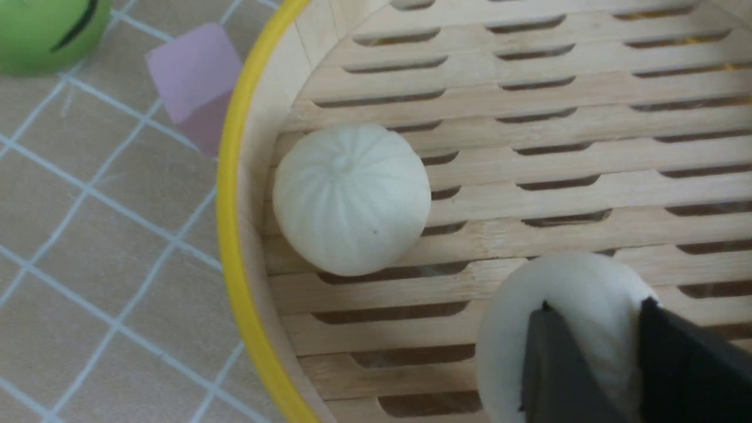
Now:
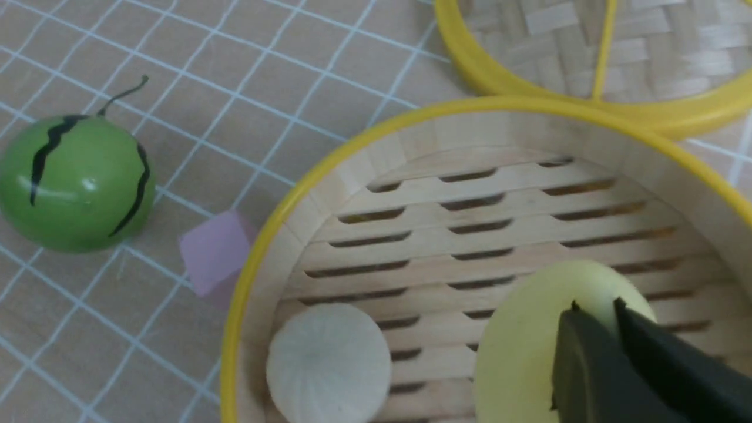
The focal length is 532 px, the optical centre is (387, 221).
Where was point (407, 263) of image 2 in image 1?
[442, 93]
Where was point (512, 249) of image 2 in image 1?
[573, 79]
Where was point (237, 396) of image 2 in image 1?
[236, 223]
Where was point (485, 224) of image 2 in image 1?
[538, 52]
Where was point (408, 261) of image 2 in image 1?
[442, 90]
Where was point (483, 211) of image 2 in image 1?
[538, 35]
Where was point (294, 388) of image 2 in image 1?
[312, 215]
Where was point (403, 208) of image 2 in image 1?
[437, 30]
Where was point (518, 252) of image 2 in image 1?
[580, 82]
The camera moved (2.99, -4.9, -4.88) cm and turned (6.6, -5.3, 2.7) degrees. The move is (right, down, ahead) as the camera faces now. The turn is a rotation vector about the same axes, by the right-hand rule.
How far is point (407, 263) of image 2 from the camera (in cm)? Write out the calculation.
Same point in image 1: (442, 93)
Lens distortion: small
Without the rotation = (442, 93) rotated by (-6.6, 5.3, -2.7) degrees = (486, 152)
Disparity in y = 152 − 263 = -111 px
Pixels from centre = 152 − 221 = -69 px
Depth = (focal length × move down − pixels from centre × move ahead) ÷ disparity = (532 × (-4.9) − (-69) × (-4.88)) ÷ (-111) = (-2606.8 − 336.72) ÷ (-111) = -2943.52 ÷ (-111) = 26.5 cm
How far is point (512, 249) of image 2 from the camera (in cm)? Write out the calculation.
Same point in image 1: (573, 79)
Lens distortion: small
Without the rotation = (573, 79) rotated by (-6.6, 5.3, -2.7) degrees = (619, 129)
Disparity in y = 129 − 249 = -120 px
Pixels from centre = 129 − 221 = -92 px
Depth = (focal length × move down − pixels from centre × move ahead) ÷ disparity = (532 × (-4.9) − (-92) × (-4.88)) ÷ (-120) = (-2606.8 − 448.96) ÷ (-120) = -3055.76 ÷ (-120) = 25.5 cm
